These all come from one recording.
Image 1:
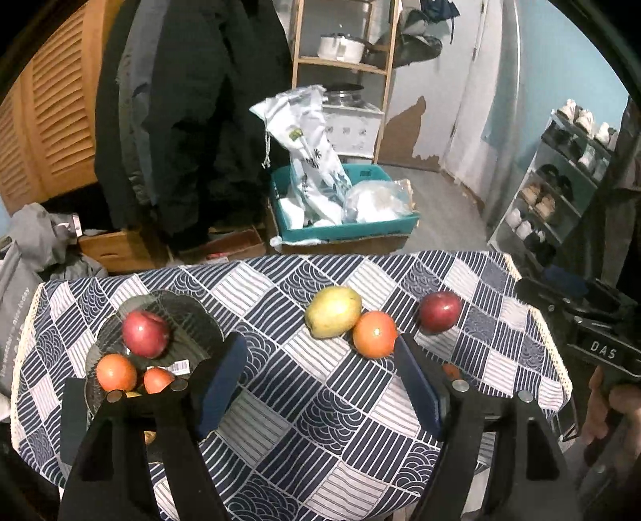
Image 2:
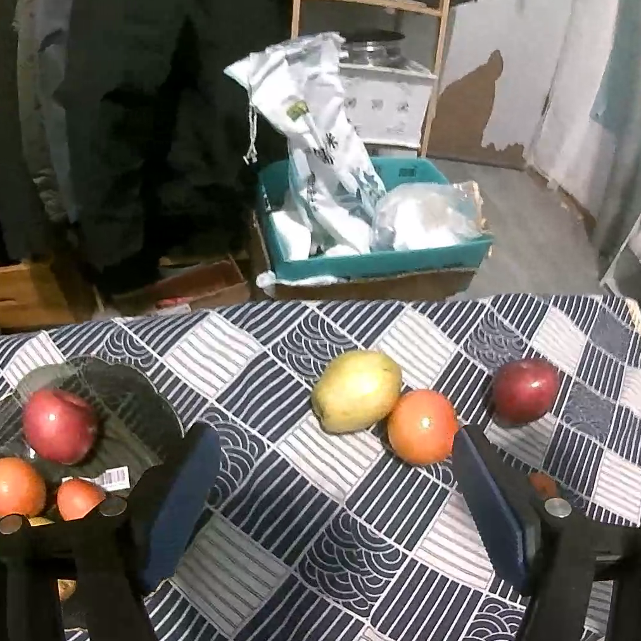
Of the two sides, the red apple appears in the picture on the left.
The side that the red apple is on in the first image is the left.
